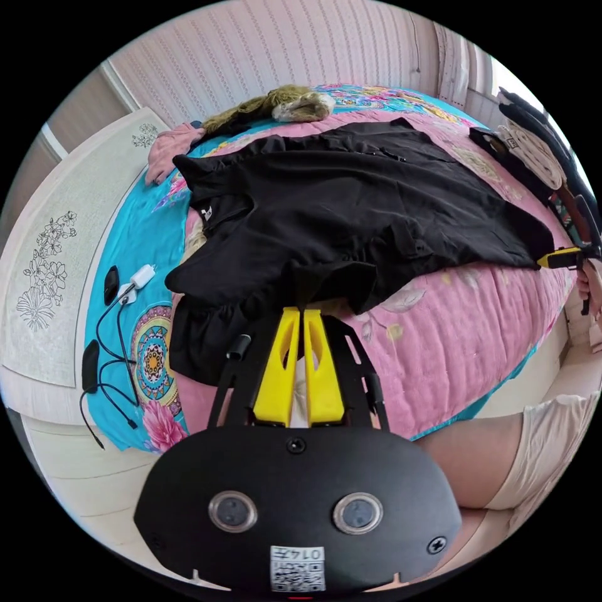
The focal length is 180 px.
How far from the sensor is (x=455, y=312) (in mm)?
151

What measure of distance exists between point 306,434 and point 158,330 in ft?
0.920

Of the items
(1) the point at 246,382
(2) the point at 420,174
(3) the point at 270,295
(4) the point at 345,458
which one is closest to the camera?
(4) the point at 345,458

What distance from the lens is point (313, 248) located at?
16.7 cm

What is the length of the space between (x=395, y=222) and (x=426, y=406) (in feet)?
0.626

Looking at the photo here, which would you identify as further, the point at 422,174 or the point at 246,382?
the point at 422,174

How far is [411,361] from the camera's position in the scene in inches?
5.84

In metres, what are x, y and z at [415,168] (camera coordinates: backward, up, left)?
(-0.183, 0.208, -0.170)

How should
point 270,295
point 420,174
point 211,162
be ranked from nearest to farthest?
point 270,295
point 420,174
point 211,162

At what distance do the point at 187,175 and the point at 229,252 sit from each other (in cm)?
27.2

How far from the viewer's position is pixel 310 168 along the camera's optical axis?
0.219m

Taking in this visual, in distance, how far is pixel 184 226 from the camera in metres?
0.285

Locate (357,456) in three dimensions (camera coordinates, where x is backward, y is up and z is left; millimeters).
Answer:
(-41, -46, -17)

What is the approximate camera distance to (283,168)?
9.05 inches

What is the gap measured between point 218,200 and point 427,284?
1.164 ft

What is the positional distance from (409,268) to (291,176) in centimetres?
21.8

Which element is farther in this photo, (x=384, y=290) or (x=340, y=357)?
(x=384, y=290)

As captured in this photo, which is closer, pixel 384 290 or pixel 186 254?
pixel 384 290

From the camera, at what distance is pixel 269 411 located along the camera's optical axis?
0.061m

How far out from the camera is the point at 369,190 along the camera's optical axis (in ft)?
0.649

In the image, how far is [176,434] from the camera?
6.61 inches

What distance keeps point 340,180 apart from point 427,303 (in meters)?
0.196

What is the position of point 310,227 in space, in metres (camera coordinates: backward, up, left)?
(-0.174, 0.083, -0.008)
